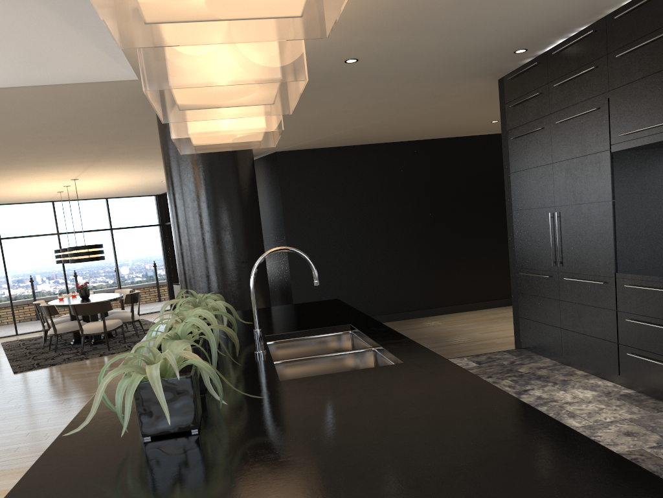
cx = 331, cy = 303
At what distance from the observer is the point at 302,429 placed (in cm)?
138

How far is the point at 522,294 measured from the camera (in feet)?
17.4

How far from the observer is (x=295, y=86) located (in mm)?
2213

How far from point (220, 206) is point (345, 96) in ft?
5.54

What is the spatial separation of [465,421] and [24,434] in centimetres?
500

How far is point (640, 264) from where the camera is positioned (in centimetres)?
399

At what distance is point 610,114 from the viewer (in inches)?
150

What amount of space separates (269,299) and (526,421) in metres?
3.99

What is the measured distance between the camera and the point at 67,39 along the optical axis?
3995mm

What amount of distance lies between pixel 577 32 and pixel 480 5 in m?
1.16

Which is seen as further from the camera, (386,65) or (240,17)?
(386,65)

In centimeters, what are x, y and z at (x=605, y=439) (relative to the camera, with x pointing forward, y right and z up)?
(319, 153, -76)

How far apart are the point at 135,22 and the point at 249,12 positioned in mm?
306

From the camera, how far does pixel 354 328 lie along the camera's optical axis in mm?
2698

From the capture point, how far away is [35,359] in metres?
8.83

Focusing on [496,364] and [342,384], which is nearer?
[342,384]

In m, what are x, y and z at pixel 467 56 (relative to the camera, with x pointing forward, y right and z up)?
(4.40, 1.04, 1.90)

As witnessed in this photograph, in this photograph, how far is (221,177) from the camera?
182 inches

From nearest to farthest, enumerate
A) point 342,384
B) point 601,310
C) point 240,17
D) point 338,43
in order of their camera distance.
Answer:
point 240,17 → point 342,384 → point 338,43 → point 601,310

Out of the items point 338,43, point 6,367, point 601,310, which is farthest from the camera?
point 6,367

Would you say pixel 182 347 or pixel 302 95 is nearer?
pixel 182 347

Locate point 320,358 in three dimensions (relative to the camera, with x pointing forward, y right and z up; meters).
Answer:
(2.32, -0.05, -0.22)

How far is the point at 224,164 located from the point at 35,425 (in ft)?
10.1
